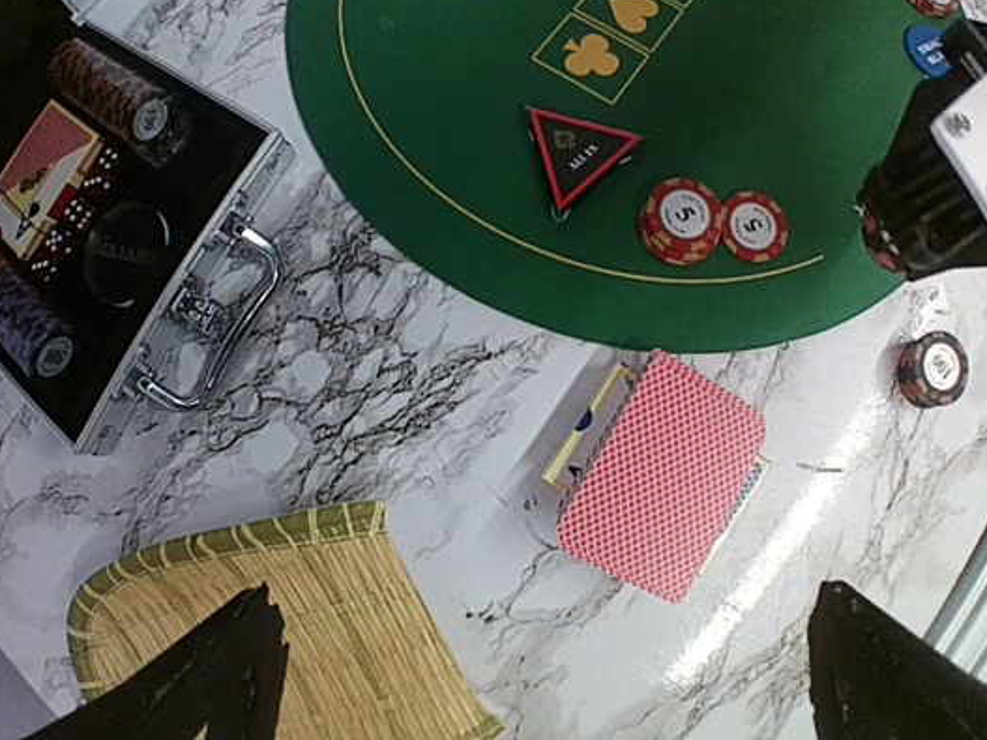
After a vertical cut through the gripper's center, which piece, right or left, should I keep to hold on to the red-backed card deck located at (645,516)?
Right.
If this image were spun half a turn, would the gripper appear left of the red-backed card deck?
No.
